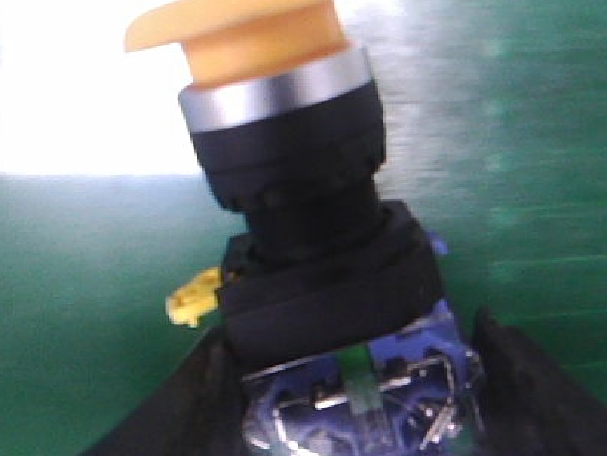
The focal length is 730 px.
Question: Am I right that the spot at column 55, row 112 is closer to the camera than the spot at column 310, row 109, or not? Return JSON.
Answer: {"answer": false}

Question: What is the distance between the camera and the spot at column 310, row 25, in inches? Return JSON.
Answer: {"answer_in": 4.0}

Question: The spot at column 0, row 375 is how far from the camera, in inches? Return JSON.
Answer: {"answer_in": 7.5}

Question: How far away from the viewer does the spot at column 330, row 128 sit, in inches? Return JSON.
Answer: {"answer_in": 4.0}

Question: distance the spot at column 276, row 177 and the spot at column 55, row 112
Use inches. Return JSON.
Answer: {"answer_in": 3.8}

Question: In this picture, how far from the camera is the spot at column 276, row 177, in inches? Return JSON.
Answer: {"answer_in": 4.1}

Question: Distance, the spot at column 310, row 25 to the spot at column 285, row 152, in inches? Return JSON.
Answer: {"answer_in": 0.7}

